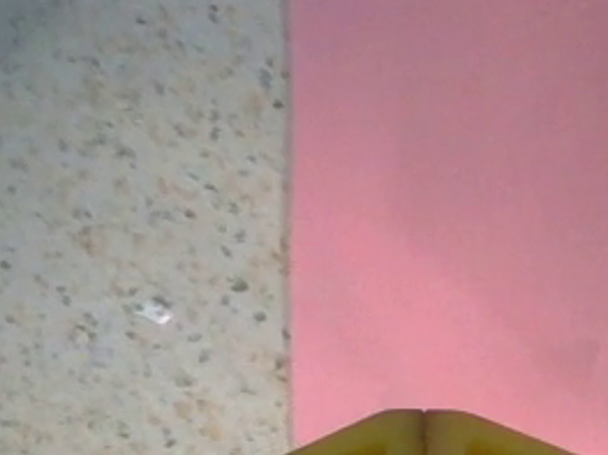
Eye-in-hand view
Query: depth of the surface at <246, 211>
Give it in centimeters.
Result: approximately 18.5 centimeters
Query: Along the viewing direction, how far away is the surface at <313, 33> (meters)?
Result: approximately 0.169 meters
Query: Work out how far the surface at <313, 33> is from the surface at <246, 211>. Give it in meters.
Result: approximately 0.039 meters
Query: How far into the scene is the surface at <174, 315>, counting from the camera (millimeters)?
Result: approximately 202 millimeters
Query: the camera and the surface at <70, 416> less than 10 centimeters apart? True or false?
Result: false
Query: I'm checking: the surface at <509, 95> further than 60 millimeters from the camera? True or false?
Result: true
